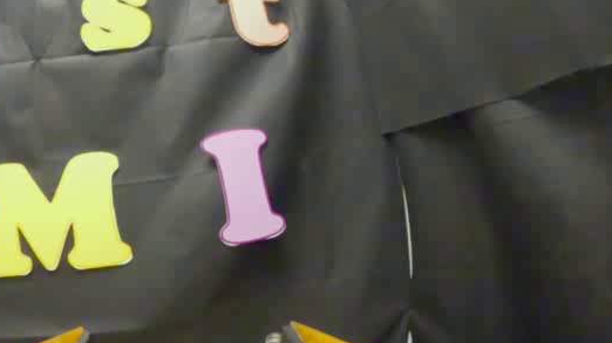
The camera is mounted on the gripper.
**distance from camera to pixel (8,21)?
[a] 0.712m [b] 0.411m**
a

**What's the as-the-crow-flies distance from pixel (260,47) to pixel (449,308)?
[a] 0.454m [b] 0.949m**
b

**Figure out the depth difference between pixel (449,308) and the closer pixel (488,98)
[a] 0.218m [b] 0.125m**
b

